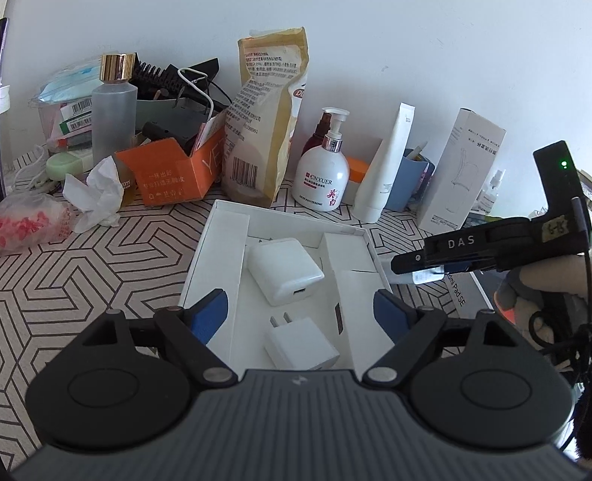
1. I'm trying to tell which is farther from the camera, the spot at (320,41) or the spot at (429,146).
spot at (429,146)
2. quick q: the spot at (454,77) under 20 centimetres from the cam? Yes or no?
No.
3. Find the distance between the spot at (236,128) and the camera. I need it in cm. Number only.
31.9
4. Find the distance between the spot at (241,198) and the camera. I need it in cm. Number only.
33.9
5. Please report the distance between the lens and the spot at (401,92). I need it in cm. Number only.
41.5
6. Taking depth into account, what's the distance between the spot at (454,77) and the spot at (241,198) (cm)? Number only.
43.3
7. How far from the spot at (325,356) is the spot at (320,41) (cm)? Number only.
45.3
